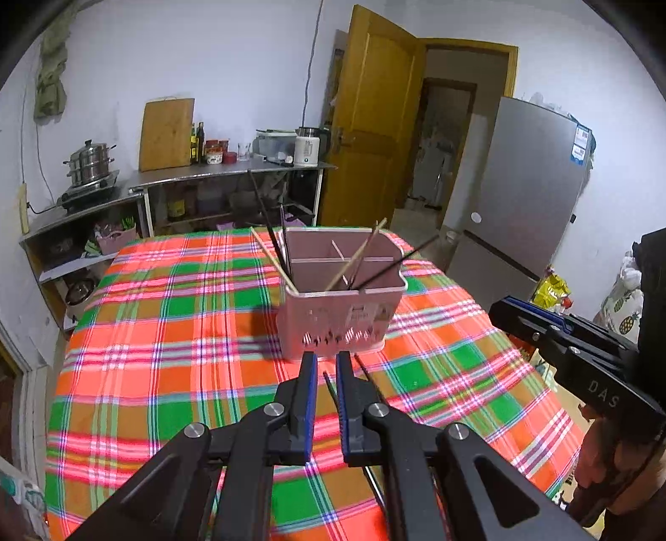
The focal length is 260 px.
Measure the surface at column 322, row 177 to the surface at column 400, row 161, straight line. Measure in cm. Round it. Just the number. 81
What distance separates the surface at column 303, row 276 from the camera? Measure in cm. Round it. Just the number. 31
Let me know the depth of the surface at column 473, row 331. Measure in cm. Round it. Just the number. 41
Which is further off, the surface at column 322, row 177 or the surface at column 368, row 215? surface at column 368, row 215
Quick check: how far is the surface at column 303, row 276 from the surface at column 368, row 215? Measure in cm. Round it. Just the number. 191
Compare the depth of the surface at column 490, row 207 and the surface at column 396, row 168. Which is farther? surface at column 396, row 168
Distance, the surface at column 473, row 331 to the surface at column 396, row 168? Measure in cm. Round it. Just the number. 193
